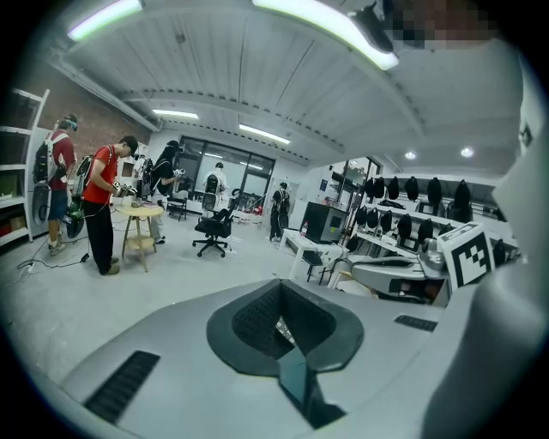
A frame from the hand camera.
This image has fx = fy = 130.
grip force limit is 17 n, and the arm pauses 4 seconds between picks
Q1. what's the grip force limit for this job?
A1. 17 n

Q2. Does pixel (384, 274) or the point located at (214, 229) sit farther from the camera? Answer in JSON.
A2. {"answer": "point located at (214, 229)"}

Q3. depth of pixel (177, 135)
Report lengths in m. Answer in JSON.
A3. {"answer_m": 3.31}

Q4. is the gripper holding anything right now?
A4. no, it doesn't look like it's holding anything.

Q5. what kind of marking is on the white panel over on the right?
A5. a black and white square marker pattern

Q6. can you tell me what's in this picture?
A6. a fisheye view of a bright workshop-like room where several people stand around, some wearing backpacks, with a small round wooden table, a black rolling chair and shelves of dark items on the right.

